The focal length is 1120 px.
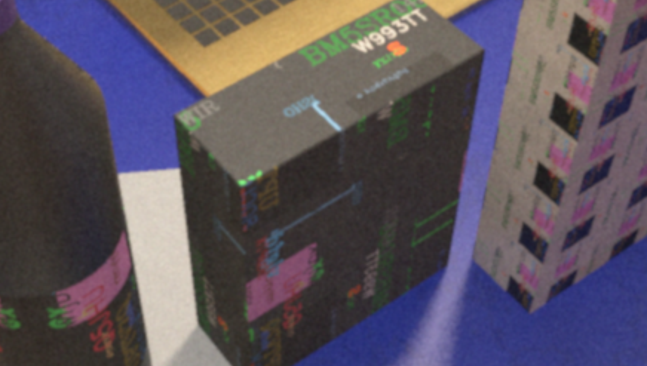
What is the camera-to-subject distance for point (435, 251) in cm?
70.7

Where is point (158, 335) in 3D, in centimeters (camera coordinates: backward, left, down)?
(-69.5, 10.3, 9.5)

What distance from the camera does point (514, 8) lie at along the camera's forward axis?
895 millimetres

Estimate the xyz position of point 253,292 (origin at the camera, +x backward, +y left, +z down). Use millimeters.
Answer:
(-594, 37, 58)

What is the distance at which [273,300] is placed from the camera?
614 millimetres

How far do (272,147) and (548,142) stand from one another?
160 millimetres

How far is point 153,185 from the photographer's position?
77.1cm

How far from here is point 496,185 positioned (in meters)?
0.673

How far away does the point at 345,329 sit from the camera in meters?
0.697

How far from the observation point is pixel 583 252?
2.302 feet

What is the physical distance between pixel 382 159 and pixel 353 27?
0.235ft

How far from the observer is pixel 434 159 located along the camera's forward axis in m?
0.628

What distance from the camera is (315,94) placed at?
1.845 feet

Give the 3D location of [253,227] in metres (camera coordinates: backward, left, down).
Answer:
(-0.553, 0.035, 0.022)
